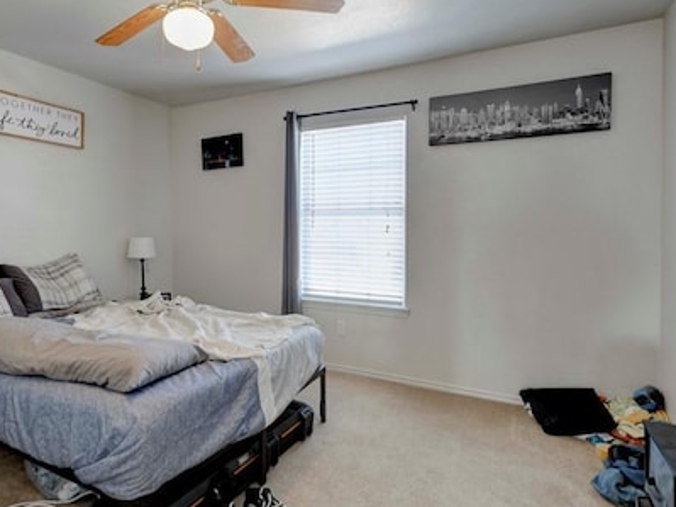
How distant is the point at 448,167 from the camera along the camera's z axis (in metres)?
3.60

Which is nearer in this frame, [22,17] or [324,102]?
[22,17]

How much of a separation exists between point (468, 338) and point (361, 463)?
1.50 meters

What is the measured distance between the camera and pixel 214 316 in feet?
9.21

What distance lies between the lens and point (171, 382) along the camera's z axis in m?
1.65

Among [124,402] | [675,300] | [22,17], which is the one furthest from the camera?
[675,300]

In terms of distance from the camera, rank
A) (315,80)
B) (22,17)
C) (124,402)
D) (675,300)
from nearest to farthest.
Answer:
(124,402) < (22,17) < (675,300) < (315,80)

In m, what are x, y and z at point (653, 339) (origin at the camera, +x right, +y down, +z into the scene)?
(1.97, 0.54, 3.27)

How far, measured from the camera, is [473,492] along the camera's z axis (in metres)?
2.35

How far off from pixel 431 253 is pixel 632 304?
1.28m

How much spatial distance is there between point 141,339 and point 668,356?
3.10 metres

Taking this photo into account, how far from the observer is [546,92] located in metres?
3.32

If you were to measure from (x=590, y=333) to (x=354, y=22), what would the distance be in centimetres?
262

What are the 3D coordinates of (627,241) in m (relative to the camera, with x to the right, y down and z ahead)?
(1.84, -0.09, 3.26)

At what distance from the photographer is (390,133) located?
3.75 metres

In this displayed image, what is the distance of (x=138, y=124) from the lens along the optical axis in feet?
13.4

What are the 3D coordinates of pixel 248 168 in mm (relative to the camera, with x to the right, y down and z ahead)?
(-922, -850, 4218)

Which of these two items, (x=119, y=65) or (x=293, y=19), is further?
(x=119, y=65)

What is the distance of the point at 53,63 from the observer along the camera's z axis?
309 cm

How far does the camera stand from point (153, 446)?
4.67 feet

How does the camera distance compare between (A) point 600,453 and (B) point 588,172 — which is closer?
(A) point 600,453

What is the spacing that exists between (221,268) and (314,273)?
40.6 inches

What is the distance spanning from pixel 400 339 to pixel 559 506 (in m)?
1.67
